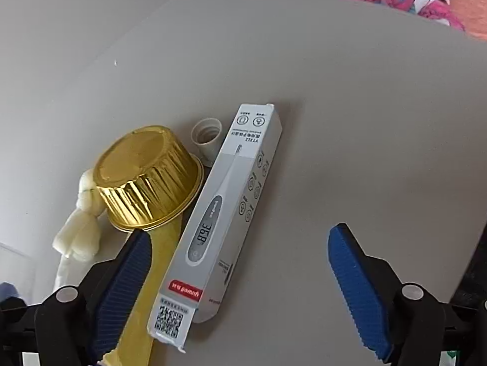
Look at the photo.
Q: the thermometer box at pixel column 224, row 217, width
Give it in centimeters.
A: 3.5
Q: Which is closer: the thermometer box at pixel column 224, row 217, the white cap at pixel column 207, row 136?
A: thermometer box
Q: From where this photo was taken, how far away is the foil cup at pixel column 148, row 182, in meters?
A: 0.180
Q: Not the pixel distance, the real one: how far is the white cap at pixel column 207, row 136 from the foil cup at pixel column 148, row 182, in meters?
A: 0.062
